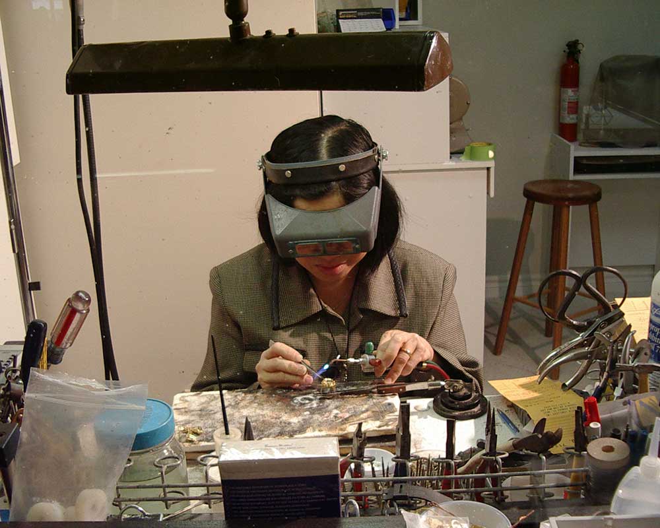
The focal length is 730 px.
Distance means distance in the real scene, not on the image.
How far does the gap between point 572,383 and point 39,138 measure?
5.94ft

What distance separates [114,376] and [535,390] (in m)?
0.94

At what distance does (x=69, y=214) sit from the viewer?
91.9 inches

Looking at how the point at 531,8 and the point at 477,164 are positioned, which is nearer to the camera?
the point at 477,164

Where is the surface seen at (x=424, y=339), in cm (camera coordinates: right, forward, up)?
(20, 157, -16)

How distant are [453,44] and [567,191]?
1.01 metres

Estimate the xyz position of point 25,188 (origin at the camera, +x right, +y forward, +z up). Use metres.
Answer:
(-0.95, 2.29, 0.24)

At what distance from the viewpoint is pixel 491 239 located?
397 centimetres

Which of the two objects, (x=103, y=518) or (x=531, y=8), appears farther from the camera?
(x=531, y=8)

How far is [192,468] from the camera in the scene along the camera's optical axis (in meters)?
1.14

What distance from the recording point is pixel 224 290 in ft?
5.60

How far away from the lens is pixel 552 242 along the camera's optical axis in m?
3.31

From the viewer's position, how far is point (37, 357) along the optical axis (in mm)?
856

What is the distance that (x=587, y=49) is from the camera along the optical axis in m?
3.62

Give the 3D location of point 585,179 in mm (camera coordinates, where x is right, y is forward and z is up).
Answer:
(1221, 3494, 402)

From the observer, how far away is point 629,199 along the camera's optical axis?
3914mm

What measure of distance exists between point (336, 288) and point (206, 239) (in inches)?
31.4

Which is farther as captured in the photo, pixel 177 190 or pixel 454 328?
pixel 177 190

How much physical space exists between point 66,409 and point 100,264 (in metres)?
0.78

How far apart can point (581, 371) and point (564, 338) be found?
2.64 meters

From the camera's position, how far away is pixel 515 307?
157 inches

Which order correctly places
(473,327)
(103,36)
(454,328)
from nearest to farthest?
(454,328) < (103,36) < (473,327)

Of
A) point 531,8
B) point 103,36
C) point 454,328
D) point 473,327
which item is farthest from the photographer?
point 531,8
